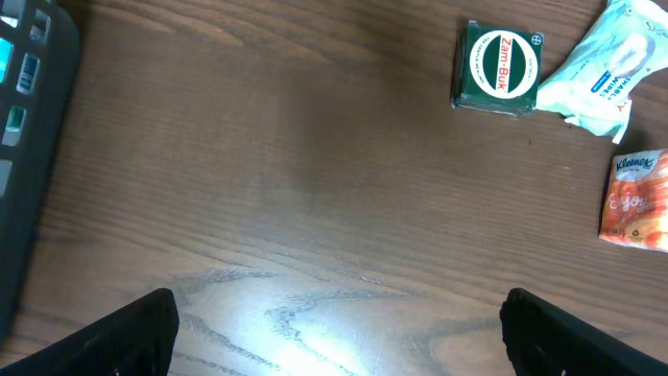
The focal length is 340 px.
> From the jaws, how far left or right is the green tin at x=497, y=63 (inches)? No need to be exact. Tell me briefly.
For the green tin: 5in to the right.
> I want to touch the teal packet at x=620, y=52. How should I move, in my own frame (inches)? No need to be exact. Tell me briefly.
Estimate: 9in to the right, 2in up and 8in forward.
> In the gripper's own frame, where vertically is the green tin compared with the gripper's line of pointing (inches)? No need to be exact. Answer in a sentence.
That's 2in up, gripper frame.
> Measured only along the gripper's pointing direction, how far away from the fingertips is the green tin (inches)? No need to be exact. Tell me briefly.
Around 8in to go.
